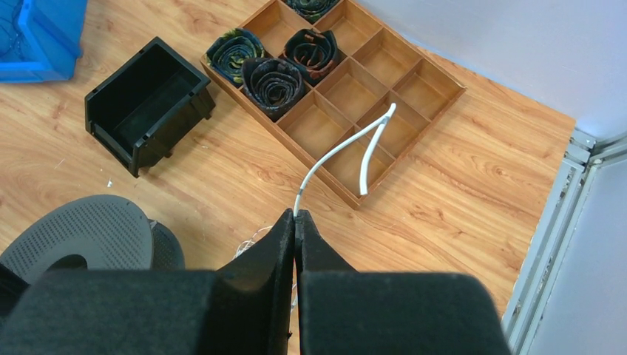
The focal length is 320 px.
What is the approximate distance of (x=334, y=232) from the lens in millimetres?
487

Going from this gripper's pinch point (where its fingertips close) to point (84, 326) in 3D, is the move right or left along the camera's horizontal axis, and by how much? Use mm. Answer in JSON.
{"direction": "left", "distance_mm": 16}

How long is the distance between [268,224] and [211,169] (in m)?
0.129

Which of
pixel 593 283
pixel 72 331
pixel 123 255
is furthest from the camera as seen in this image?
pixel 593 283

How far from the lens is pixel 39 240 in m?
0.341

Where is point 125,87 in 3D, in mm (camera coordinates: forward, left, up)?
(494, 290, 137)

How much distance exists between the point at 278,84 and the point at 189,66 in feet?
0.444

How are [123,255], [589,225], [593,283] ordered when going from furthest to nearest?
[589,225] > [593,283] > [123,255]

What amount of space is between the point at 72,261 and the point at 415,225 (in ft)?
1.455

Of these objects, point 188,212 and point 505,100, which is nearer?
point 188,212

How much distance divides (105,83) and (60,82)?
16.5 cm

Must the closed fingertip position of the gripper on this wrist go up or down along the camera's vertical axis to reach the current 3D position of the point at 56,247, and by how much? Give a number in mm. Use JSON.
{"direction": "down", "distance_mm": 58}

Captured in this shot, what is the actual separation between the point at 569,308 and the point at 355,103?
17.51 inches

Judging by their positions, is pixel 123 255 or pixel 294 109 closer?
pixel 123 255

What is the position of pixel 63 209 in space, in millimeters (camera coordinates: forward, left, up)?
(352, 276, -38)

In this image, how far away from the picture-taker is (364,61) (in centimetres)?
55.8

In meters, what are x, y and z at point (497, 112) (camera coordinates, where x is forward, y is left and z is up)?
(0.540, -0.319, 0.107)

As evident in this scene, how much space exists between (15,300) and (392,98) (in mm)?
513

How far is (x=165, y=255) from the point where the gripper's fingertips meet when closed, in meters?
0.309

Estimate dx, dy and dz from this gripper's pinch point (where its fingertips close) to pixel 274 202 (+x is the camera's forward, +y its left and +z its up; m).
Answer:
(0.349, 0.050, -0.022)

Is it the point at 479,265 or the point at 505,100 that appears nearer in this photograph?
the point at 479,265

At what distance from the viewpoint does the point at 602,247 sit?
1.517 ft

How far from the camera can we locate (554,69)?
1.573 feet

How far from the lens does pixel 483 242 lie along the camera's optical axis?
48.3cm

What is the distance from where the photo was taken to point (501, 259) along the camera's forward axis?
1.562ft

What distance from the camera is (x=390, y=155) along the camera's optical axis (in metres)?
0.469

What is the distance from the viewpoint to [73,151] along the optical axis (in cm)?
51.9
